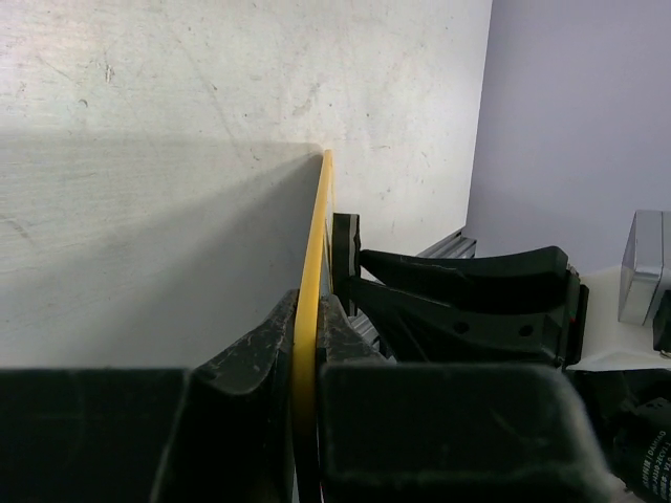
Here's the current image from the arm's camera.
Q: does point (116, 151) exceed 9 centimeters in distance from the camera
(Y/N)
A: Y
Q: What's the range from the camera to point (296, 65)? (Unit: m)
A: Point (296, 65) sits about 0.310 meters away.
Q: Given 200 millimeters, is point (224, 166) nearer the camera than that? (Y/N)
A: N
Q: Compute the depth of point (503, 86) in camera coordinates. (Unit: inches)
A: 28.0 inches from the camera.
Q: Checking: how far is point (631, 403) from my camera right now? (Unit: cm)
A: 22.4 centimeters from the camera.
